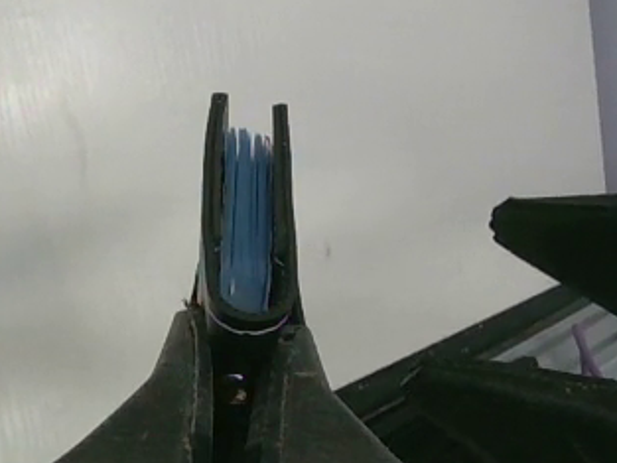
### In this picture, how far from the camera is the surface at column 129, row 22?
about 0.383 metres

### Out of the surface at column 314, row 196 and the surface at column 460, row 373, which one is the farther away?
the surface at column 314, row 196

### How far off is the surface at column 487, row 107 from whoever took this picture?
about 0.606 metres

